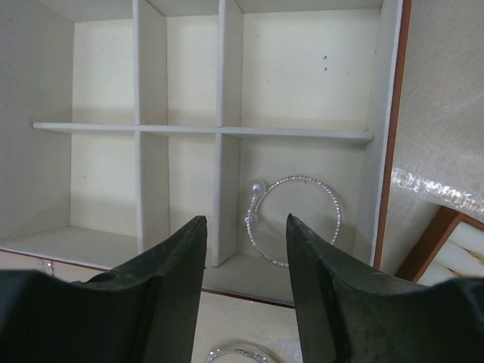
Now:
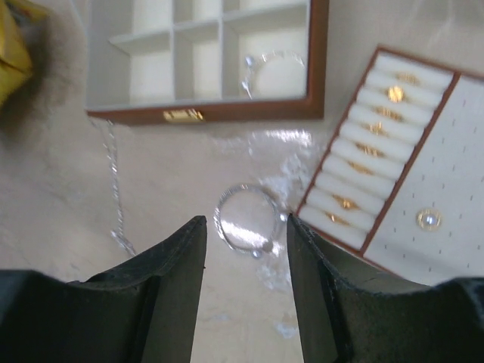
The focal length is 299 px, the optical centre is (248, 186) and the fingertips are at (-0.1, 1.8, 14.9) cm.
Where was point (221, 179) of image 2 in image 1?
[208, 328]
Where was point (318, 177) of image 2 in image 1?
out of view
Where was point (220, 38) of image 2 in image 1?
[216, 157]
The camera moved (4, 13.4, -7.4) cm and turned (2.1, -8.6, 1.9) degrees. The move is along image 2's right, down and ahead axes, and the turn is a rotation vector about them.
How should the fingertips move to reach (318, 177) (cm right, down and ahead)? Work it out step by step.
In image 1: out of view, so can't triangulate
Estimated depth ≈ 24.0 cm
Right of the camera = (x - centre x) * depth / focal length = (318 - 248) * 24.0 / 299 = 5.6 cm
Down from the camera = (y - centre y) * depth / focal length = (177 - 186) * 24.0 / 299 = -0.7 cm
Offset = (right, down, depth) - fingertips = (5.6, -0.7, 24.0) - (-0.1, 1.8, 14.9) = (5.7, -2.5, 9.1) cm
If I closed now, would that point be between the fingertips? no
